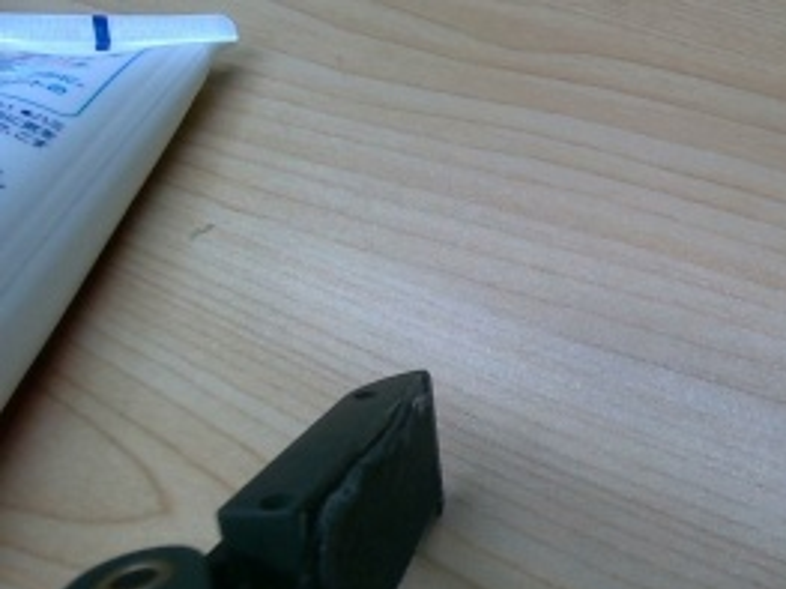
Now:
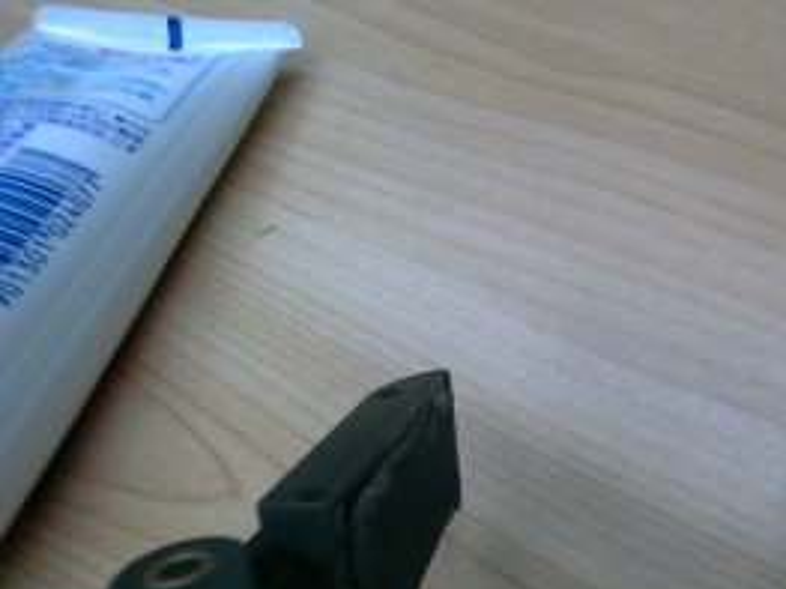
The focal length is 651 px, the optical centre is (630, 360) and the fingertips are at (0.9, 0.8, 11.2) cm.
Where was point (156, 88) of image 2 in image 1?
[71, 81]
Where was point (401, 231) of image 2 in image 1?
[348, 222]
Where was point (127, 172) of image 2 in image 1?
[35, 167]
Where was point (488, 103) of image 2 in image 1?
[437, 86]
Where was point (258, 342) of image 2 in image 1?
[193, 346]
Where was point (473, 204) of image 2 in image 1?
[424, 190]
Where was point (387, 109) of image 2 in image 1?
[330, 98]
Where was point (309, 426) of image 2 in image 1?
[250, 432]
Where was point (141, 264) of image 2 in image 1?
[57, 267]
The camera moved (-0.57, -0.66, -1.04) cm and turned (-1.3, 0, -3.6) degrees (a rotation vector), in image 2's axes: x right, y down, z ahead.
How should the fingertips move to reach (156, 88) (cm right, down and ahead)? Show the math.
Match in image 1: (71, 81)
Lens distortion: small
Corrected for the turn = (71, 81) rotated by (1.3, 0, 3.6) degrees = (84, 28)
Parallax in x = 84 - 156 = -72 px
Pixels from centre = 84 - 630 = -546 px
Depth = (focal length * move right - pixels from centre * move ahead) / parallax = (651 * (-0.57) - (-546) * (-1.04)) / (-72) = (-371.07 - 567.84) / (-72) = -938.91 / (-72) = 13.0 cm
Right of the camera ~ -9.6 cm
Down from the camera ~ -5.5 cm
From the fingertips = (right, down, depth) - fingertips = (-9.6, -5.5, 13.0) - (0.9, 0.8, 11.2) = (-10.5, -6.3, 1.8) cm
Between the fingers? no
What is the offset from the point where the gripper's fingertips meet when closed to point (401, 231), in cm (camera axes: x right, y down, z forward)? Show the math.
Match in image 1: (348, 222)
Lens distortion: small
Corrected for the turn = (348, 222) rotated by (1.3, 0, 3.6) degrees = (356, 189)
Parallax in x = 356 - 401 = -45 px
Pixels from centre = 356 - 630 = -274 px
Depth = (focal length * move right - pixels from centre * move ahead) / parallax = (651 * (-0.57) - (-274) * (-1.04)) / (-45) = (-371.07 - 284.96) / (-45) = -656.03 / (-45) = 14.6 cm
Right of the camera = (x - centre x) * depth / focal length = (401 - 630) * 14.6 / 651 = -5.1 cm
Down from the camera = (y - centre y) * depth / focal length = (231 - 360) * 14.6 / 651 = -2.9 cm
From the fingertips = (right, down, depth) - fingertips = (-5.1, -2.9, 14.6) - (0.9, 0.8, 11.2) = (-6.0, -3.7, 3.4) cm
Between the fingers? no
